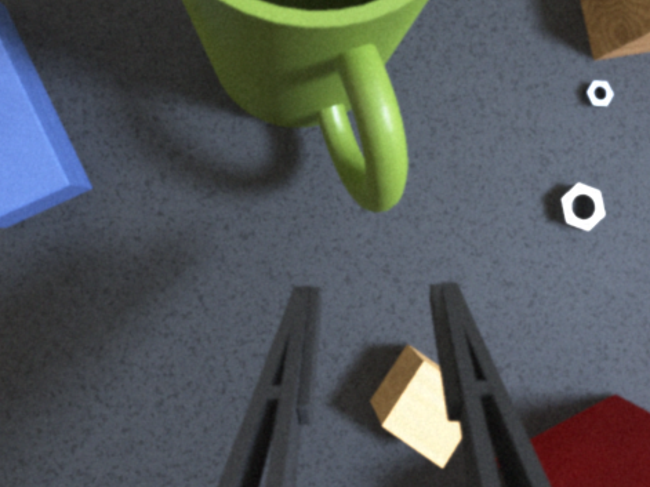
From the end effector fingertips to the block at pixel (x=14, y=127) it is 133 mm.
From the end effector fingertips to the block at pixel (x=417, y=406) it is 82 mm.
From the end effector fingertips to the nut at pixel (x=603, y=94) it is 155 mm.
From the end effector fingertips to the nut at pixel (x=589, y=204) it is 134 mm.
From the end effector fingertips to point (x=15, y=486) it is 159 mm.
